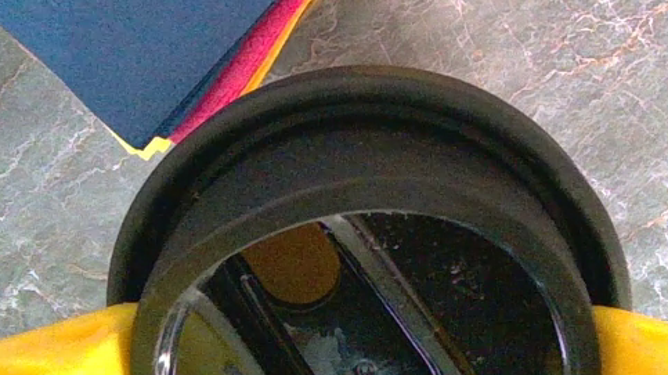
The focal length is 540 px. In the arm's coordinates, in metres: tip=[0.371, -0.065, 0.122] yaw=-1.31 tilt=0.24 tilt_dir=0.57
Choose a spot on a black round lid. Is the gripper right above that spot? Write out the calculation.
Black round lid: at (369, 256)
Going straight down, the gripper lands at: (370, 331)
Offset right in the picture ≈ 0.000 m
Offset up in the picture ≈ 0.020 m
Picture right, in the arm's axes = (cos(yaw), sin(yaw)) = (cos(-1.31), sin(-1.31)) = (0.258, -0.966)
Picture up, in the arm's axes = (-sin(yaw), cos(yaw)) = (0.966, 0.258)
Move = offset right * picture right + offset up * picture up = 0.000 * (0.258, -0.966) + 0.020 * (0.966, 0.258) = (0.019, 0.005) m
Target = tip + move = (0.371, -0.065) + (0.019, 0.005) = (0.390, -0.060) m
Length of the move = sqrt(0.019^2 + 0.005^2) = 0.01965 m
Lined up (within 0.02 m)? 0.01965 < 0.02, so yes
